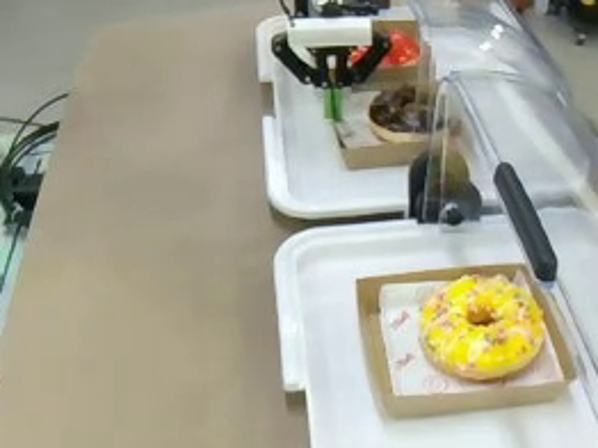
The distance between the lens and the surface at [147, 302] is 69.9 cm.
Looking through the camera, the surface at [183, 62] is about 107.0 cm away.
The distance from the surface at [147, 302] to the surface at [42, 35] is 283.9 cm.
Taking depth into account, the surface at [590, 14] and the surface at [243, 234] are 279.7 cm apart.
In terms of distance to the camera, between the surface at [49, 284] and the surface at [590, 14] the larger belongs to the surface at [590, 14].
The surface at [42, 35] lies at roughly 324.7 cm from the camera.
